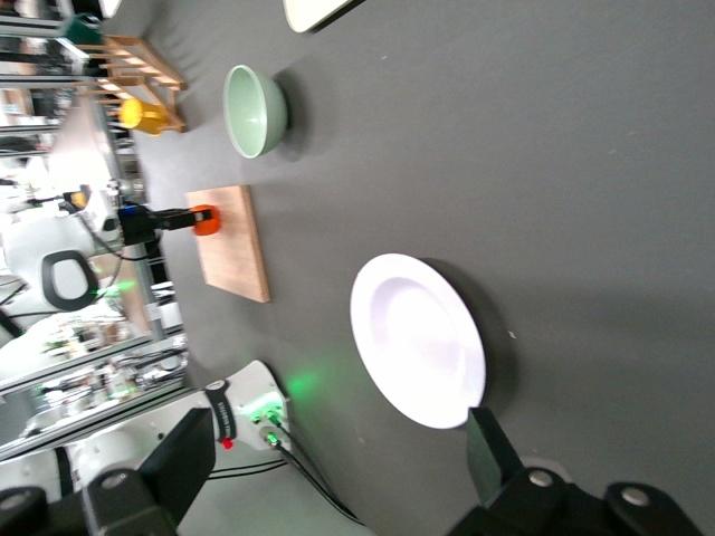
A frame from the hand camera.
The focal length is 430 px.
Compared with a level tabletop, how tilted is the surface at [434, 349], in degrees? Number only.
7
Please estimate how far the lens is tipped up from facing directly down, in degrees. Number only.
54
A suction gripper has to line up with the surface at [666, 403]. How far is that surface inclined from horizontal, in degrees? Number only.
0
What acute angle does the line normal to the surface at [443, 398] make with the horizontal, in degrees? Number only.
59
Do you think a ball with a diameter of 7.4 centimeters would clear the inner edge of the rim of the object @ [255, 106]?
yes
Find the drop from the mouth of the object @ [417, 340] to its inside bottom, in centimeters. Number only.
2.7
